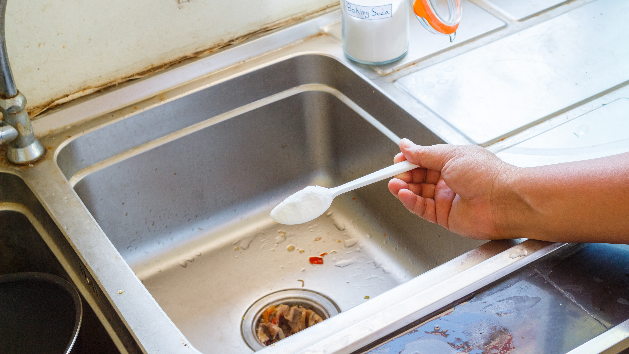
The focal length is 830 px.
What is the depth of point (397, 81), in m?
0.926
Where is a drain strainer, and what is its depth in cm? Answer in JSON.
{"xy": [287, 300], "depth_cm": 91.4}
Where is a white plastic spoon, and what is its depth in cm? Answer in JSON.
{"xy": [325, 196], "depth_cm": 77.0}
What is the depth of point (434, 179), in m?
0.814
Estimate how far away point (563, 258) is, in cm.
70.3
